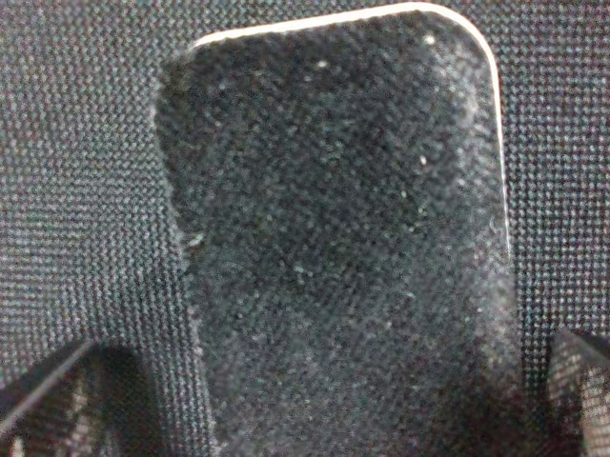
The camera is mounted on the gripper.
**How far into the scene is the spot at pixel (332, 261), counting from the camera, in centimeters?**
9.5cm

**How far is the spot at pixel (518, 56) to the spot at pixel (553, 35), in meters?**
0.007m

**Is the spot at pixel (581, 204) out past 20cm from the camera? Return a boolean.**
false

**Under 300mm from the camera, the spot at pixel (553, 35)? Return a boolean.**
true

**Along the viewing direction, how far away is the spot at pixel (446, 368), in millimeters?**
97mm

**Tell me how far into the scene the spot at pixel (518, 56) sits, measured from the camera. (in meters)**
0.114m

